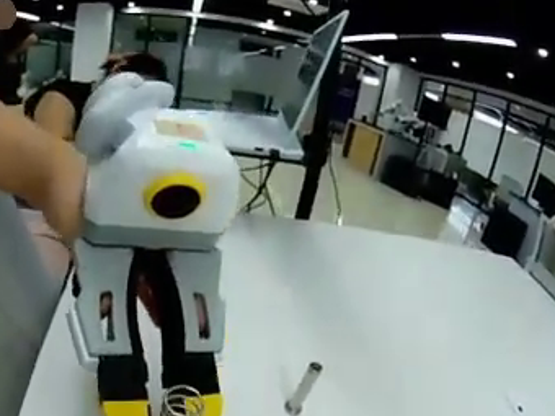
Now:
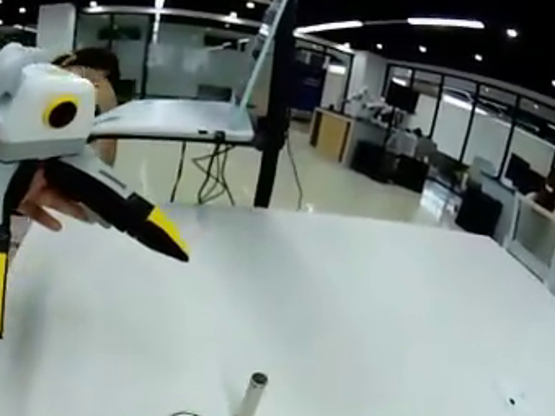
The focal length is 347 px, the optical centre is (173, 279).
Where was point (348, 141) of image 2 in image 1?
[380, 154]
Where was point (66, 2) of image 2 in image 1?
[104, 2]
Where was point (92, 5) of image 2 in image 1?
[130, 6]
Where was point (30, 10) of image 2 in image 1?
[68, 8]
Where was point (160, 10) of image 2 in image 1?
[198, 14]
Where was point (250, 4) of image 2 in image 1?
[287, 12]
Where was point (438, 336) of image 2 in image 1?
[457, 348]
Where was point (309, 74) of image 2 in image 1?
[343, 84]
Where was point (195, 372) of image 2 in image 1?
[252, 366]
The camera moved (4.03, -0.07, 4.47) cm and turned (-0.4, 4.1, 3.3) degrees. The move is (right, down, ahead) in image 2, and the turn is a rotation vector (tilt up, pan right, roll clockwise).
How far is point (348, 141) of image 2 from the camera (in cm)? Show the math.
Same point in image 1: (380, 154)
Lens distortion: too large to triangulate
Depth ≈ 426.7 cm
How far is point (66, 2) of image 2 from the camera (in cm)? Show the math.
Same point in image 1: (104, 2)
Lens distortion: too large to triangulate
Depth ≈ 420.7 cm
